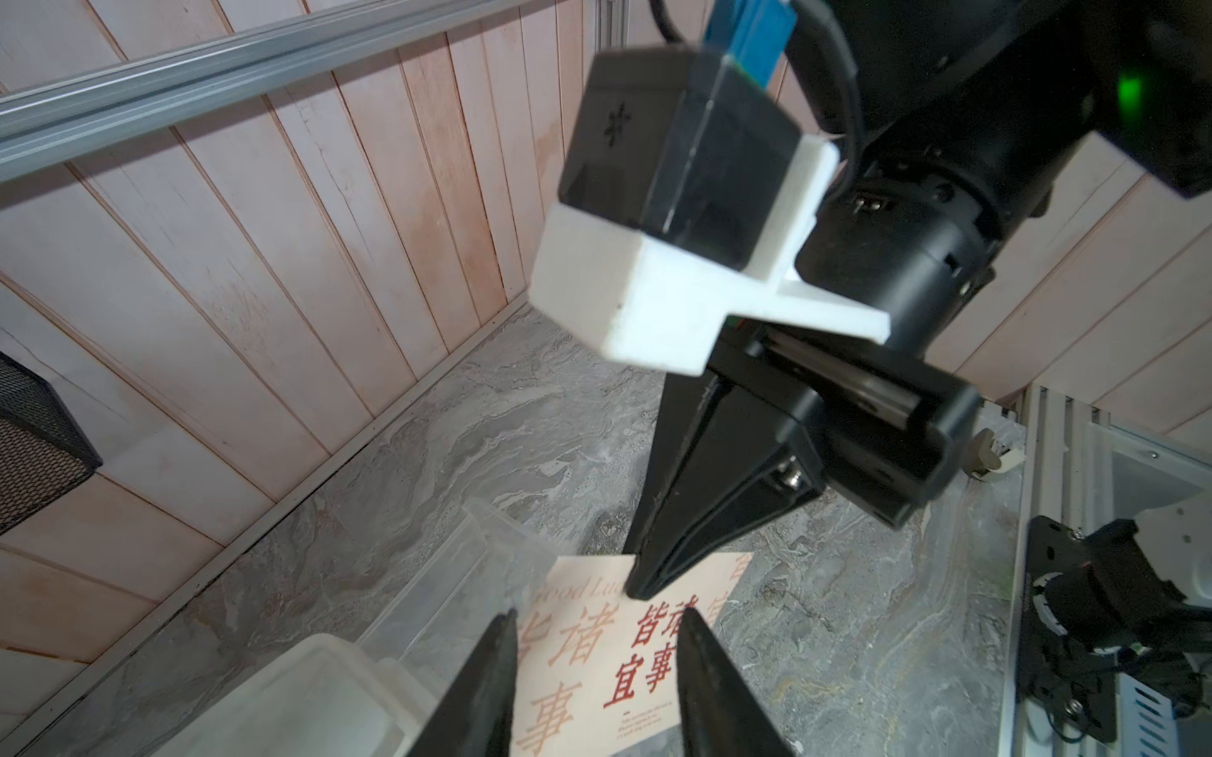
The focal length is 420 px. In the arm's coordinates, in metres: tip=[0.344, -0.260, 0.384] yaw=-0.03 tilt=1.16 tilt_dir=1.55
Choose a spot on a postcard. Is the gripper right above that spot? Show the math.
Postcard: pixel (584, 661)
Where the gripper would land: (600, 666)
Error right in the picture ≈ -0.005 m
Error up in the picture ≈ 0.001 m
Picture right, in the arm's axes = (cos(yaw), sin(yaw)) = (cos(-0.03), sin(-0.03)) = (1.000, -0.030)
Picture up, in the arm's axes = (-sin(yaw), cos(yaw)) = (0.030, 1.000)
Move = error right * picture right + error up * picture up = -0.005 * (1.000, -0.030) + 0.001 * (0.030, 1.000) = (-0.005, 0.001) m
Goal = tip + move = (0.344, -0.260) + (-0.005, 0.001) = (0.339, -0.259) m
Distance to move = sqrt((-0.005)^2 + 0.001^2) = 0.005 m
Lined up (within 0.02 m)? 0.005 < 0.02, so yes
